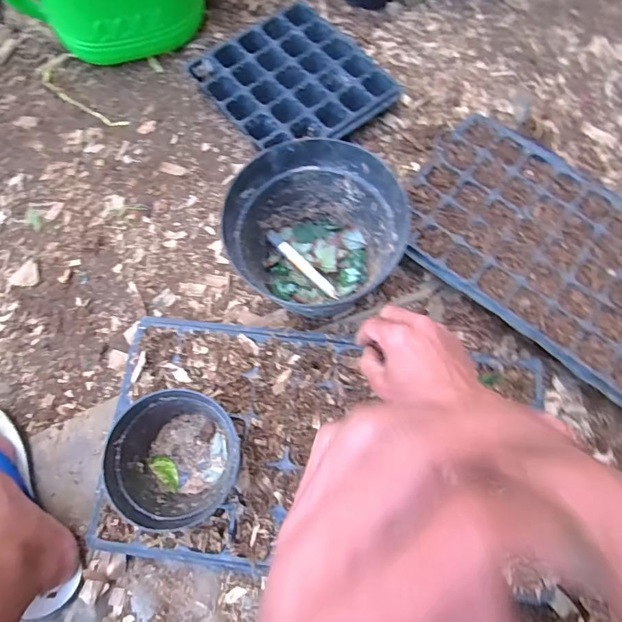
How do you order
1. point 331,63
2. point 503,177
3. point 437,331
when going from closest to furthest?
point 437,331 → point 503,177 → point 331,63

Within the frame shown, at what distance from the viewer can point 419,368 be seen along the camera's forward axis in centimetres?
37.1

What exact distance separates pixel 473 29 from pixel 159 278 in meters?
0.754

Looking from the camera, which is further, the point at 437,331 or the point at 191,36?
the point at 191,36

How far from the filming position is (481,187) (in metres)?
0.663

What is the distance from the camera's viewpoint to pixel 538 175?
67.1cm

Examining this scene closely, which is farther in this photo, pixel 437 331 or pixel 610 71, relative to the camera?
pixel 610 71

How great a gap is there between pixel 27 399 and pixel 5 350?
0.082 meters

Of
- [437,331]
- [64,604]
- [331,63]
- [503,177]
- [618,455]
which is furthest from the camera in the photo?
[331,63]

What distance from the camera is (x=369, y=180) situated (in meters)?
0.559

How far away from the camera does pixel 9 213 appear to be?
69.0cm

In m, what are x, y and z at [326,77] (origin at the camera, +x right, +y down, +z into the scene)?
(0.026, -0.395, 0.732)

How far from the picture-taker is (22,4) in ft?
2.304

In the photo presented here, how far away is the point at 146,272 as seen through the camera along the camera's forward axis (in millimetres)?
649

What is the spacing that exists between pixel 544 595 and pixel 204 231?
645 mm

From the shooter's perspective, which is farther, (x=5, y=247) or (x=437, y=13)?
(x=437, y=13)

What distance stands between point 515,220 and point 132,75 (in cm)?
70.6

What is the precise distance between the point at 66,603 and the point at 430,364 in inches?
19.49

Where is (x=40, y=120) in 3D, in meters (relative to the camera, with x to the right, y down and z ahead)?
(-0.465, -0.328, 0.743)

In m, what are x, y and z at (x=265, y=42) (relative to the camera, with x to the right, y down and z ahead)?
(-0.080, -0.470, 0.754)

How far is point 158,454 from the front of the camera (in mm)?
505

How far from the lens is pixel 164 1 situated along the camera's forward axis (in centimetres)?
71.2

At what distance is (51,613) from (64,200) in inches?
22.46
